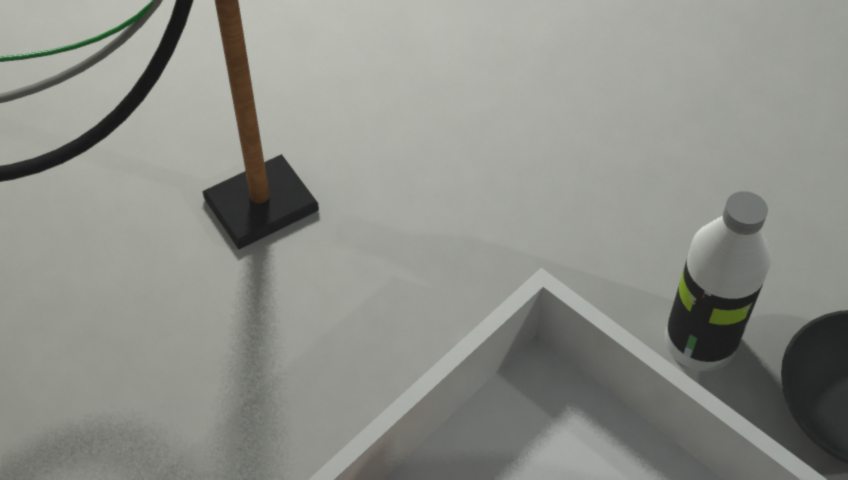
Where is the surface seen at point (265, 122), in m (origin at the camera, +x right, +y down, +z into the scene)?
(-0.152, -0.113, 1.175)

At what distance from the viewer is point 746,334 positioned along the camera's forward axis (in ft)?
3.395

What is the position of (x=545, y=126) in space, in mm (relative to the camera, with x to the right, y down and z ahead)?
(116, -108, 1173)

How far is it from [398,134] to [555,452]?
35.8cm

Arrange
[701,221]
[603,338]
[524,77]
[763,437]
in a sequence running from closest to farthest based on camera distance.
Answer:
[763,437]
[603,338]
[701,221]
[524,77]

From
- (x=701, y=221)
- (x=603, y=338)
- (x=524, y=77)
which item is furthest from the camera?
(x=524, y=77)

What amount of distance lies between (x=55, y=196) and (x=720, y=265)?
23.56 inches

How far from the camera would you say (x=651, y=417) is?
38.39 inches

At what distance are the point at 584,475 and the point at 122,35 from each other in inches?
18.91

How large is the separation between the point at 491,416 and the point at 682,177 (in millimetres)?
311

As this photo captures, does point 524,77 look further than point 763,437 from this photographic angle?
Yes

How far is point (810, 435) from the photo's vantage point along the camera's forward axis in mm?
934

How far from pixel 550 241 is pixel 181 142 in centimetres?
36.1

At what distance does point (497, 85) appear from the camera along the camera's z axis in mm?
1205

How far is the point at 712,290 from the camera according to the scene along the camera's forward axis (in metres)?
0.925

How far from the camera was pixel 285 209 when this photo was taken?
109.4 cm

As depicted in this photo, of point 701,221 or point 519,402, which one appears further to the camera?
point 701,221

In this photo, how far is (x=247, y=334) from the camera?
1.034 metres

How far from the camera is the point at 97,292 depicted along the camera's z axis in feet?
3.474

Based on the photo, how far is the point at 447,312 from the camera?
1.047 meters

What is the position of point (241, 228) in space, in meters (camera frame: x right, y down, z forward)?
(-0.161, -0.010, 1.081)

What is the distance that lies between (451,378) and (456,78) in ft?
1.251
